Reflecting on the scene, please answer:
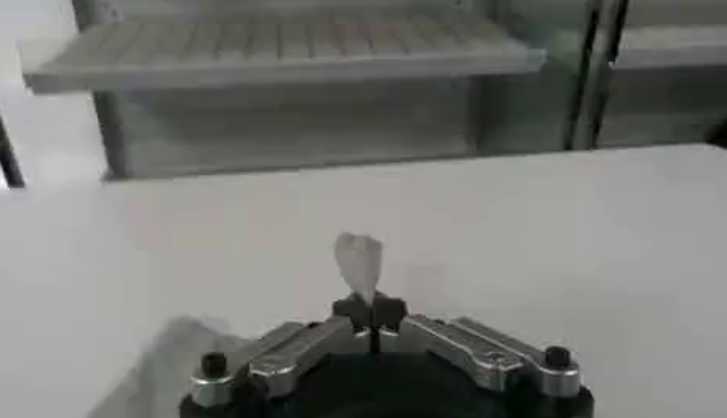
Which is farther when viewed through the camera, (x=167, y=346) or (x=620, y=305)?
(x=620, y=305)

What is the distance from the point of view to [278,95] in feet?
4.182

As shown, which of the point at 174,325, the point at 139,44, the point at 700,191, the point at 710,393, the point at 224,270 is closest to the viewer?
the point at 710,393

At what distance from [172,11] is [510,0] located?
756 millimetres

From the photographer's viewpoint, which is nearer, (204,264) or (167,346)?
(167,346)

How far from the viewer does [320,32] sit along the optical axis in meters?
1.038

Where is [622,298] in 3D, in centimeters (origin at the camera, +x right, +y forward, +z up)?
(13.8, 28.0, -4.8)

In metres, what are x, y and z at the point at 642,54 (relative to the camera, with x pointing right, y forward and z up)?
(0.516, 0.961, 0.285)

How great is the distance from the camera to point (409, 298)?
0.280 metres

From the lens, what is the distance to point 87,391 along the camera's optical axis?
0.227 metres

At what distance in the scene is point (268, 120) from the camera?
4.274 feet

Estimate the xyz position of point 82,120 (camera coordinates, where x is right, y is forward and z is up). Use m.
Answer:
(-0.678, 1.241, 0.213)

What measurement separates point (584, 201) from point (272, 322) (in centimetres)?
23.6

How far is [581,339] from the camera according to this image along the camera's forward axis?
25.5cm

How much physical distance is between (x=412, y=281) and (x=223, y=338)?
0.105 meters

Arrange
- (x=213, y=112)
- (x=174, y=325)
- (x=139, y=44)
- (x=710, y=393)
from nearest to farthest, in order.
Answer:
(x=710, y=393), (x=174, y=325), (x=139, y=44), (x=213, y=112)

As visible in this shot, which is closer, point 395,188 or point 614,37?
point 395,188

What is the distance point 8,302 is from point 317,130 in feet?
3.558

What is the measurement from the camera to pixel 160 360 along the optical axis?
9.56 inches

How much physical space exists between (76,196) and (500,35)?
896 millimetres

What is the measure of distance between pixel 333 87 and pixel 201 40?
0.374 meters

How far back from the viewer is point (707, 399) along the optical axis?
0.226m

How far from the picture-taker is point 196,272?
29.9cm
